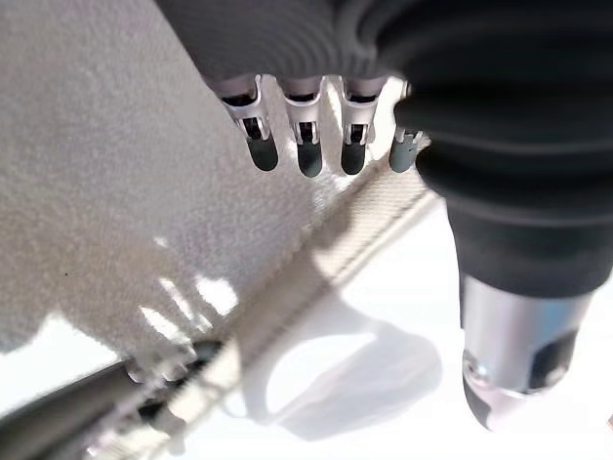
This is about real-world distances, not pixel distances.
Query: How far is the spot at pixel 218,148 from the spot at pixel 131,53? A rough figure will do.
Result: Roughly 11 cm.
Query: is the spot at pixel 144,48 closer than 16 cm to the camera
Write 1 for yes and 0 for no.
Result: 0
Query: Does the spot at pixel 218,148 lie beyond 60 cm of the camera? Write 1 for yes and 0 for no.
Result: 0
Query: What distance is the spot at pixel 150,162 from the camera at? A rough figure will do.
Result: Roughly 29 cm.
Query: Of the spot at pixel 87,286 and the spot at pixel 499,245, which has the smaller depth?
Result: The spot at pixel 499,245.
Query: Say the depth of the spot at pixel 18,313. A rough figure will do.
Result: Roughly 28 cm.
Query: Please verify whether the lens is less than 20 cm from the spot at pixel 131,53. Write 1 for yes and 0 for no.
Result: 0
